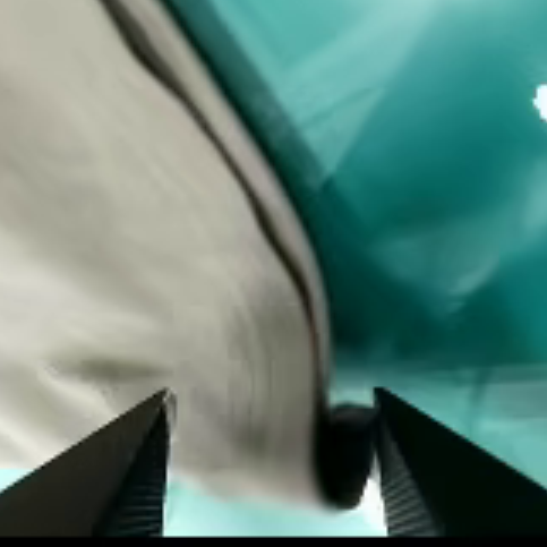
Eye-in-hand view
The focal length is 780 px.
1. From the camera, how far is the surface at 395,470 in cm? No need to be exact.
Its depth is about 14 cm.
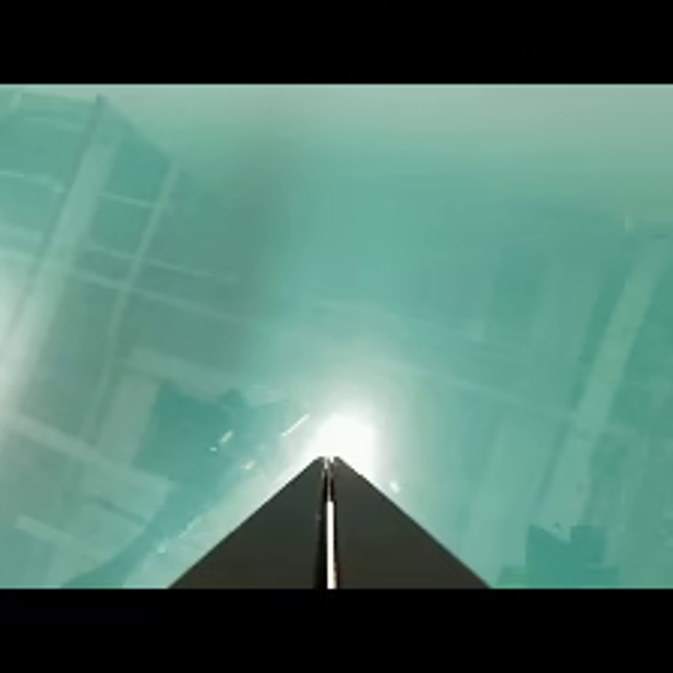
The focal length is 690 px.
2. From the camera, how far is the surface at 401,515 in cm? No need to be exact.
Its depth is about 13 cm.
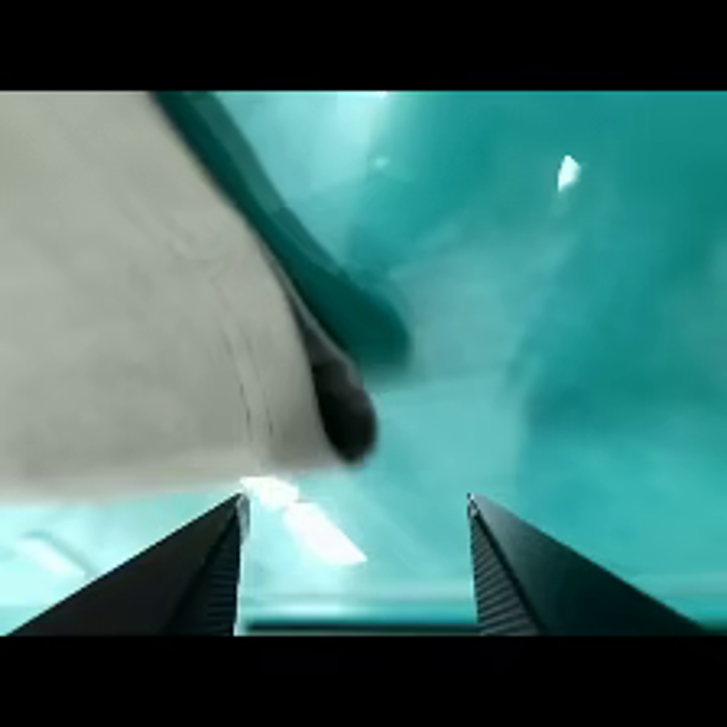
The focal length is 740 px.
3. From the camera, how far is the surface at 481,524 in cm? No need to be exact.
Its depth is about 16 cm.
